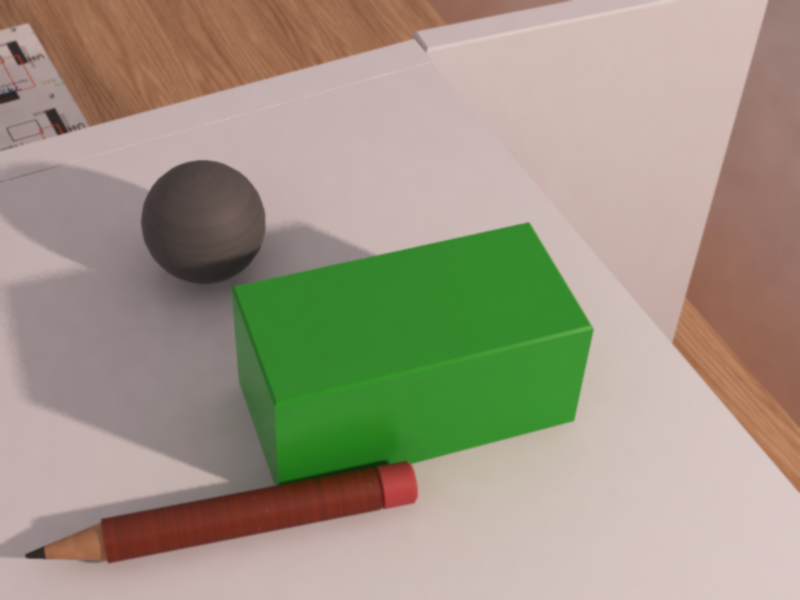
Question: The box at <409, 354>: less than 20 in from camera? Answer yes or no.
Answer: Yes

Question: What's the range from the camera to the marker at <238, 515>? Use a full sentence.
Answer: The distance between the camera and the marker at <238, 515> comes out to 14.2 in.

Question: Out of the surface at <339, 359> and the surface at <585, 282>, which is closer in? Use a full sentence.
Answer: In the depth comparison of the surface at <339, 359> and the surface at <585, 282>, the closer one is the surface at <339, 359>.

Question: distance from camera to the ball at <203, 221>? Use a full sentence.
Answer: The image puts the ball at <203, 221> at a depth of 16.0 in.

